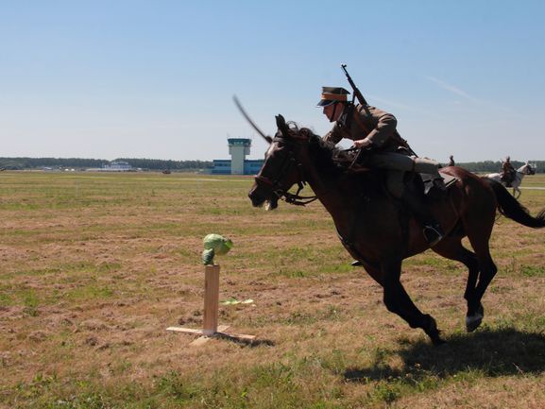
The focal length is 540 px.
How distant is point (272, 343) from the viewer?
736 cm

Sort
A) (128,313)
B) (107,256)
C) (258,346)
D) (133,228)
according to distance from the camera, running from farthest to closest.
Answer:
(133,228) > (107,256) > (128,313) > (258,346)

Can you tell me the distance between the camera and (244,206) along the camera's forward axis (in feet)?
97.2

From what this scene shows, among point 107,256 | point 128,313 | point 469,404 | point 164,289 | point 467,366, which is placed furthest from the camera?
point 107,256

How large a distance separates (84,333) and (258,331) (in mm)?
2486

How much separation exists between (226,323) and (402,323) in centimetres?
270

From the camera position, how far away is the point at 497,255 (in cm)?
1409

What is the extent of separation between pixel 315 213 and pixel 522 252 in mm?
12508

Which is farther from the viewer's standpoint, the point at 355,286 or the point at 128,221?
the point at 128,221

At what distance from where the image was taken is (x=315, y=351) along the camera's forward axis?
6.73 meters

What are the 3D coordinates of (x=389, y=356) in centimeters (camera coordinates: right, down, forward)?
(141, 183, 651)

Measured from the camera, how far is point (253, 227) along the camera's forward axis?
20.4 m

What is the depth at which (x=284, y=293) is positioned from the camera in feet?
33.9

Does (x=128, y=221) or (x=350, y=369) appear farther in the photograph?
(x=128, y=221)

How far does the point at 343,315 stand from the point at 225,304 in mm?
2160

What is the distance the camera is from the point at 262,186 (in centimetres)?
613

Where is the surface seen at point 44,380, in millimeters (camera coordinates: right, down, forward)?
(-2482, 1916, 5934)

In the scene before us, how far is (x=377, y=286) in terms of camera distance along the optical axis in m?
10.6

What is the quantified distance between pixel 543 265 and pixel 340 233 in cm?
822

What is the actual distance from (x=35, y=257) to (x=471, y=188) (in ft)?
35.9

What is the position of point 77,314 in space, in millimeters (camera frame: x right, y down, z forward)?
(-3178, 1790, 8885)

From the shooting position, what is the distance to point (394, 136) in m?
7.02

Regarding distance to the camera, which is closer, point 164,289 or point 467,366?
point 467,366
